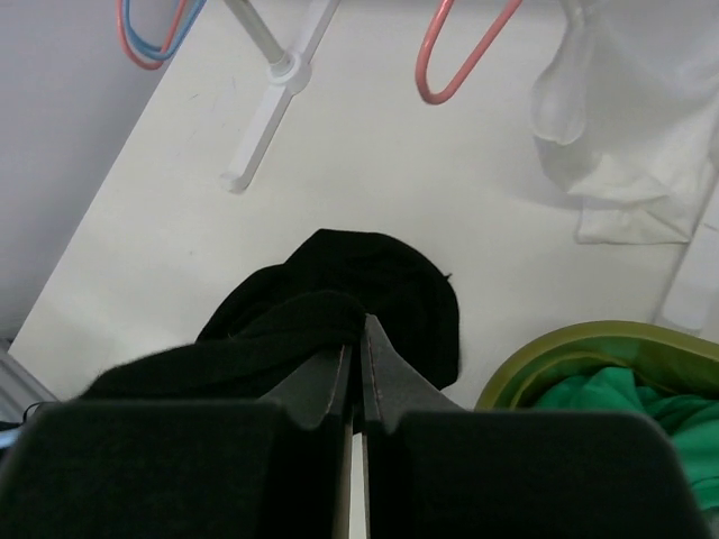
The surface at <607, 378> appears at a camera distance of 11in.
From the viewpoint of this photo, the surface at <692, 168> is 16in away.
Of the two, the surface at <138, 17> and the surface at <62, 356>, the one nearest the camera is the surface at <62, 356>.
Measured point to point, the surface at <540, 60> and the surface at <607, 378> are 15in apart.
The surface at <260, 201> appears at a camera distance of 23in.
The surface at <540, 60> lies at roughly 19in from the camera.
